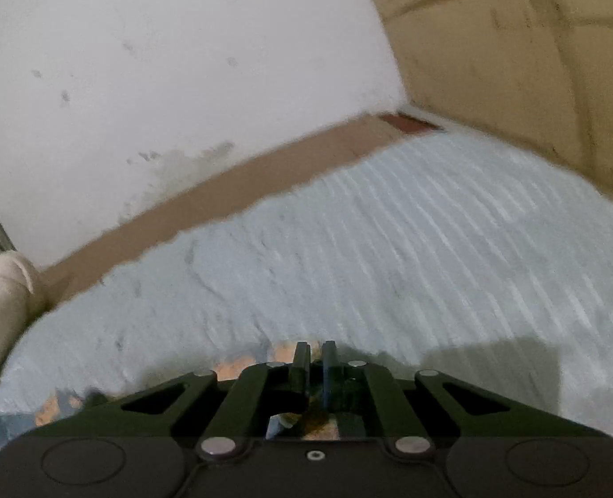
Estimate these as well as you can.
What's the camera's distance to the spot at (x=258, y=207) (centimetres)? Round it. 56 centimetres
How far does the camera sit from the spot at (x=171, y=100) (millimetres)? 1182 millimetres
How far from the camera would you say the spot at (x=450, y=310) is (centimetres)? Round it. 23 centimetres
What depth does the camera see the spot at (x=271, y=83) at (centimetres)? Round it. 117 centimetres
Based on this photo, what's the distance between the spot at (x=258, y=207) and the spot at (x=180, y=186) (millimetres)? 958 millimetres
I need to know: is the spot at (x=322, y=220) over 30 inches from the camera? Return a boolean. false
